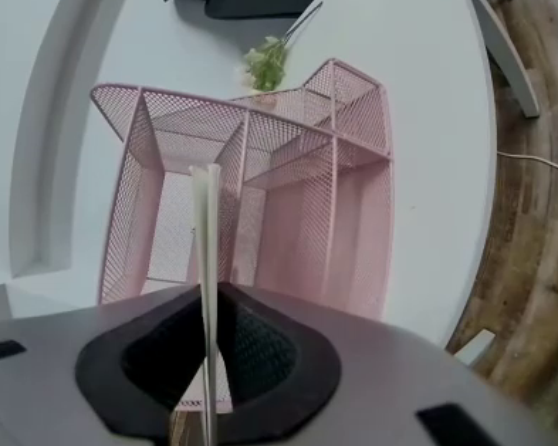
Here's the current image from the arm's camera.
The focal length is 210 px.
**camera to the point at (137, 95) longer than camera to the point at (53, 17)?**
No

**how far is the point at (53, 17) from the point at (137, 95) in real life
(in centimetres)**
Approx. 77.1 cm

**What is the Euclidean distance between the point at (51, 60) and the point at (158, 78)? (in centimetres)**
Approx. 38.8 cm

